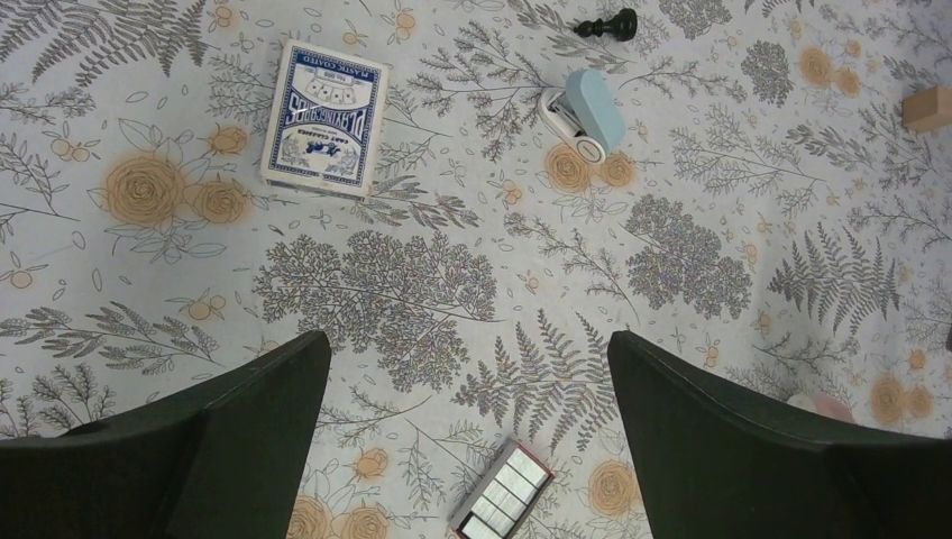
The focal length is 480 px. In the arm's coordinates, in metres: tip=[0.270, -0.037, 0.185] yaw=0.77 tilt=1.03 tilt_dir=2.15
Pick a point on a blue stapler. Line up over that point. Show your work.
Blue stapler: at (579, 112)
Spot straight below the gripper: (395, 335)
Error right in the image ~ 0.118 m
Error up in the image ~ 0.153 m
Image right, in the arm's axes = (cos(yaw), sin(yaw)) = (cos(0.77), sin(0.77)) = (0.718, 0.696)
Image up, in the arm's axes = (-sin(yaw), cos(yaw)) = (-0.696, 0.718)
Move = error right * image right + error up * image up = 0.118 * (0.718, 0.696) + 0.153 * (-0.696, 0.718) = (-0.022, 0.192) m
Target = tip + move = (0.270, -0.037) + (-0.022, 0.192) = (0.248, 0.155) m
Length of the move = sqrt((-0.022)**2 + 0.192**2) = 0.193 m
Lined up before moving (within 0.02 m)? 0.193 >= 0.02, so no
